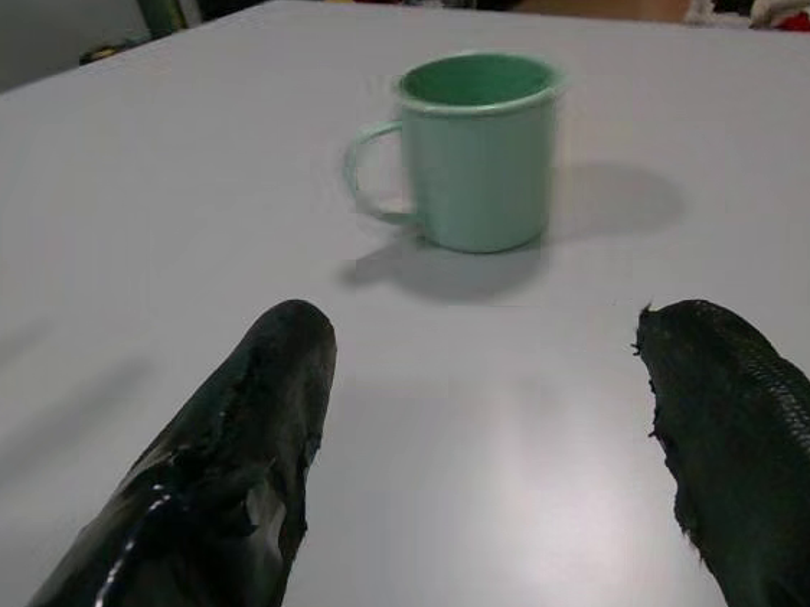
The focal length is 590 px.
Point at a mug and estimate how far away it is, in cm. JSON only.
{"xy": [479, 149], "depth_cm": 26.4}
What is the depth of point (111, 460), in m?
0.21
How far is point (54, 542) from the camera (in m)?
0.19
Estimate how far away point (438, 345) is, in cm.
24.5
